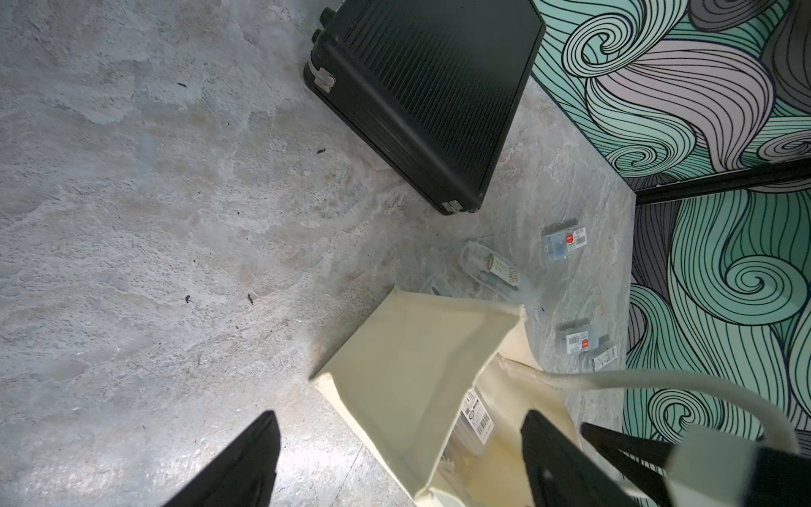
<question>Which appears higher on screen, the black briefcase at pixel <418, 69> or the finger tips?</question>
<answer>In the image, the black briefcase at pixel <418, 69> appears higher than the finger tips.</answer>
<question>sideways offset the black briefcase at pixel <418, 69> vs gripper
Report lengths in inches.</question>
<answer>Best guess: 0.7 in right.</answer>
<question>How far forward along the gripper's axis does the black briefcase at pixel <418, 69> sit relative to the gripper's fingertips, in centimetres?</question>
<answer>Close to 25.6 cm.</answer>
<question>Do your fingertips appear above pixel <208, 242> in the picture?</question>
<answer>No.</answer>
